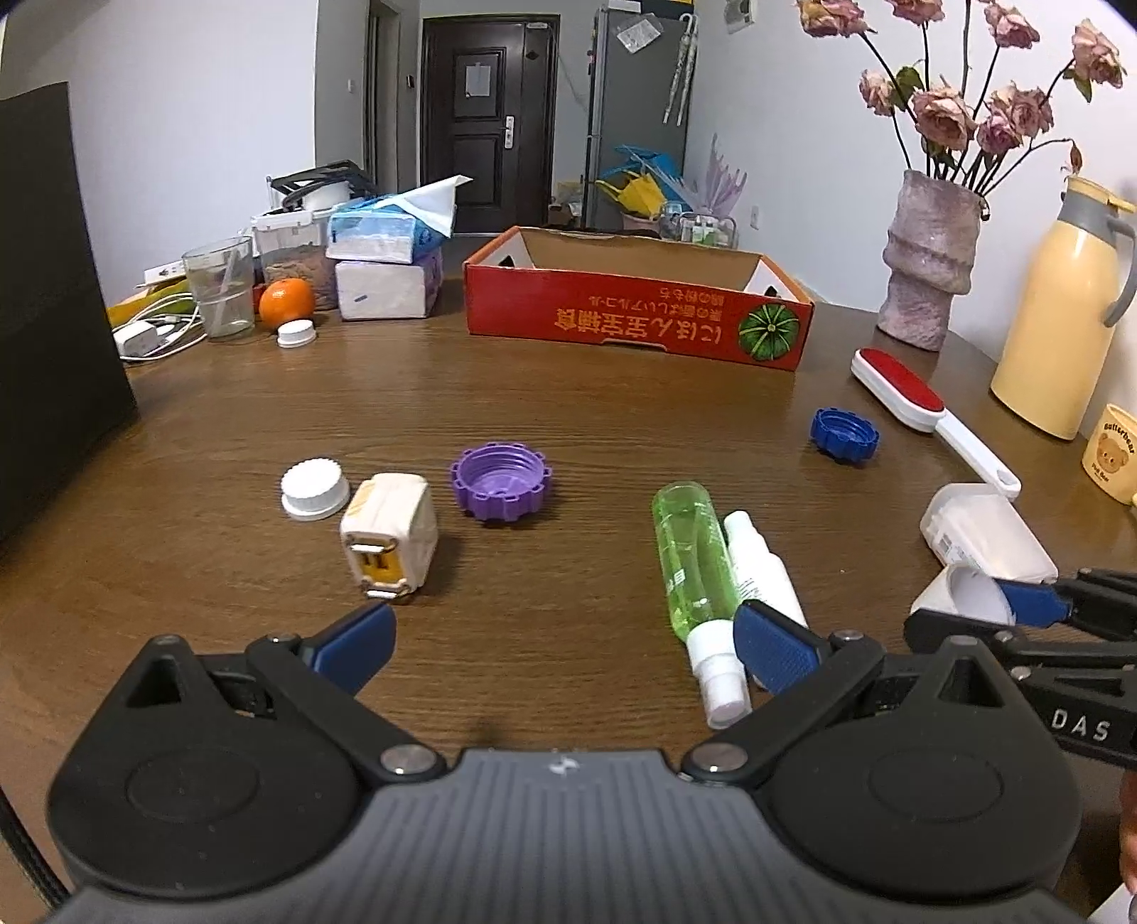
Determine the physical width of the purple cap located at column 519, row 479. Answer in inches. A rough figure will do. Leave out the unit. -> 2
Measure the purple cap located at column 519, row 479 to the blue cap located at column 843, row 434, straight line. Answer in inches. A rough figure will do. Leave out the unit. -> 10
